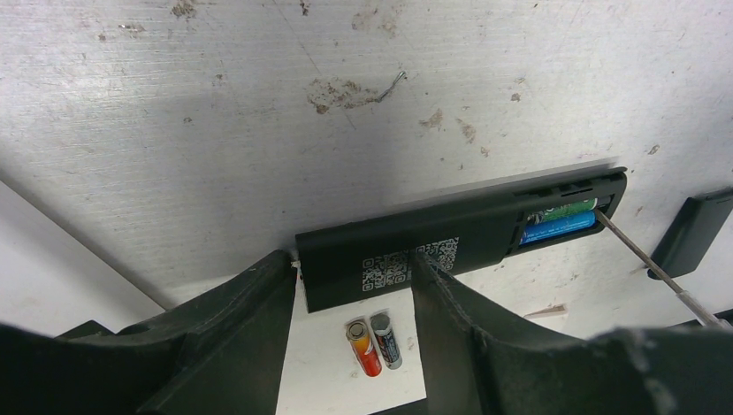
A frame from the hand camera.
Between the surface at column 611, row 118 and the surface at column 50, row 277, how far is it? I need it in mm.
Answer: 207 mm.
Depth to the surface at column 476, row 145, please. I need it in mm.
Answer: 147 mm.
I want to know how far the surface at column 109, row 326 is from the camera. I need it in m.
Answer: 0.120 m.
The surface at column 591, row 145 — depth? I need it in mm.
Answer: 167 mm.
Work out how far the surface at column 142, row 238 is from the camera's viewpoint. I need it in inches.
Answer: 4.9 in.
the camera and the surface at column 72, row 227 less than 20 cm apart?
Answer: Yep.
